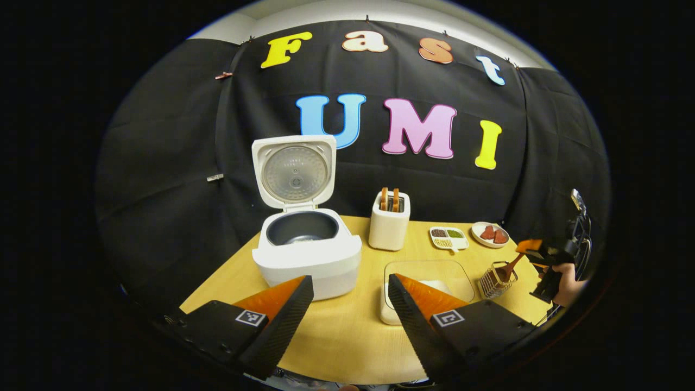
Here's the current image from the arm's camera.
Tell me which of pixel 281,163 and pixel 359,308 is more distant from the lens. Pixel 281,163.
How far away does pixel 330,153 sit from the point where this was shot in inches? Roughly 19.1 inches from the viewpoint.
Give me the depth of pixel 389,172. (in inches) Estimated at 30.5 inches.
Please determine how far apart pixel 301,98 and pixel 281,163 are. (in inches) About 19.3 inches.
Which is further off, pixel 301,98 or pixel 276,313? Pixel 301,98 is more distant.
